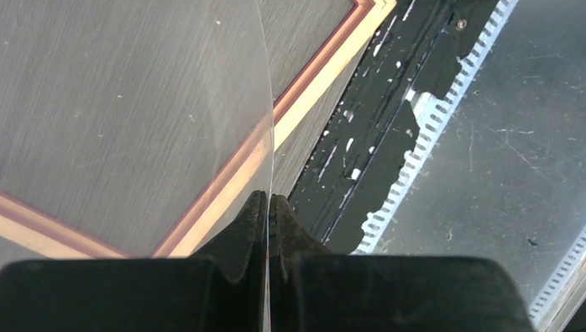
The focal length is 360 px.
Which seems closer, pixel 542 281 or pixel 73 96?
pixel 73 96

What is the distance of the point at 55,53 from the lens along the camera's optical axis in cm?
24.2

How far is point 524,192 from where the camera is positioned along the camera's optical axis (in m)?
0.484

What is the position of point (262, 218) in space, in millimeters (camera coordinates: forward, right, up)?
(110, -9, -16)

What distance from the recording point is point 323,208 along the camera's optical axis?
37.4 cm

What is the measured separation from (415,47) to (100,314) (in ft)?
1.212

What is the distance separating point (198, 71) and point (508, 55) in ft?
1.073

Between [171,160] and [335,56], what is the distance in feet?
0.545

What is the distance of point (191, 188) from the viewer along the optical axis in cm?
31.6

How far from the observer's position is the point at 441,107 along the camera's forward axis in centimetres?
38.4

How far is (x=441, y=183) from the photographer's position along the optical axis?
422 millimetres

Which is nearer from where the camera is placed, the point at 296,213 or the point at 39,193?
the point at 39,193

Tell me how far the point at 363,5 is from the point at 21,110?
28.3 centimetres

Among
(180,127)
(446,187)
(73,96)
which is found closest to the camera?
(73,96)

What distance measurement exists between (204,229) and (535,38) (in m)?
0.401

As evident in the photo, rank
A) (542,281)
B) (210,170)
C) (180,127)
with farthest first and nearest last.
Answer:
1. (542,281)
2. (210,170)
3. (180,127)

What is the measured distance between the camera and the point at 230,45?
0.286 m

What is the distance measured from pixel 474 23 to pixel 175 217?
13.50 inches

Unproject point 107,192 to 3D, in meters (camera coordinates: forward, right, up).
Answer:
(0.289, -0.153, -0.022)

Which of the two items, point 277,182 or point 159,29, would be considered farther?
point 277,182

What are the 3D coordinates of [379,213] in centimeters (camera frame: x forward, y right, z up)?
(40.3, 9.4, -5.2)

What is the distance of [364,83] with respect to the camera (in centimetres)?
34.3

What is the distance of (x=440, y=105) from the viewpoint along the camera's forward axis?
38.3 centimetres
